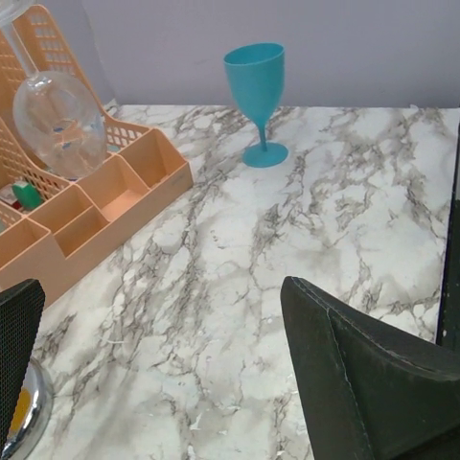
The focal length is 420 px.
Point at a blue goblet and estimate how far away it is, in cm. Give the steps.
Position in the image: (254, 61)
Edge pixels: (253, 44), (258, 167)
Size in the image = √((258 − 253)² + (167 − 44)²) = 123 px
Actual size ≈ 18.2 cm
Distance from the camera = focal length × actual size ÷ size in the image = 420 × 18.2 ÷ 123 = 62.1 cm
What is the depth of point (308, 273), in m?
0.476
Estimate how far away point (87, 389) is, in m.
0.424
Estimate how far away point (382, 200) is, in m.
0.539
